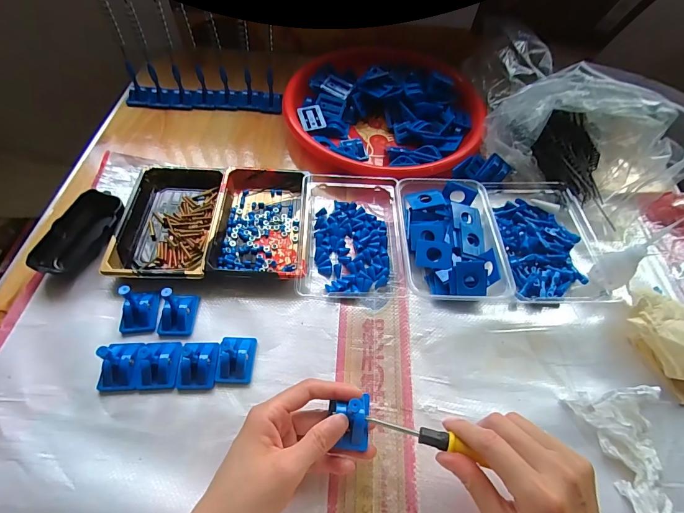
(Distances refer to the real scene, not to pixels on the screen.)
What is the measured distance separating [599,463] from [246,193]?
1.547ft

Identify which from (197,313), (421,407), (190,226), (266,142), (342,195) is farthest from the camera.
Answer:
(266,142)

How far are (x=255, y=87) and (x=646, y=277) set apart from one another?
60.5 cm

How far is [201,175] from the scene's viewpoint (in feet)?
1.556

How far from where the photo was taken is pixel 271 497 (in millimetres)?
234

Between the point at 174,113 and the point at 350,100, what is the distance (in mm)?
278

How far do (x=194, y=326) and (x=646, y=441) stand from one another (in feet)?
1.416

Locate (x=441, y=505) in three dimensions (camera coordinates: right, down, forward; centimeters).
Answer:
(8.3, 20.7, 29.7)

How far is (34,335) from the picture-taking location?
14.03 inches

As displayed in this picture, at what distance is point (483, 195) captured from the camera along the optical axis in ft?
1.465

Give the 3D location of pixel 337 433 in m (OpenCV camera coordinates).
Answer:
(-0.004, 0.136, 0.273)

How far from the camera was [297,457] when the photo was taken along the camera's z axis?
0.249 m

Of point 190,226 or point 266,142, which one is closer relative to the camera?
point 190,226

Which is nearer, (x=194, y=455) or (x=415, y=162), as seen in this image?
(x=194, y=455)

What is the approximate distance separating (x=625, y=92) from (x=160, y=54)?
0.642 m

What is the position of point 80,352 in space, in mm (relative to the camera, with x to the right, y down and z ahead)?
(-257, 94, 350)

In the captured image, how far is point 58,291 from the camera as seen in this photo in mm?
384

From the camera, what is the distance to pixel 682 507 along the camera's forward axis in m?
0.306

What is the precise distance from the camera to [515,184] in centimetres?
50.0

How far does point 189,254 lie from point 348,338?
20.6 cm

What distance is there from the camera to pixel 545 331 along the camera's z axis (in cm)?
38.5

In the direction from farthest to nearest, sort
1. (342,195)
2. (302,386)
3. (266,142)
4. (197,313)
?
(266,142)
(342,195)
(197,313)
(302,386)

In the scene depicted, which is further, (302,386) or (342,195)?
(342,195)
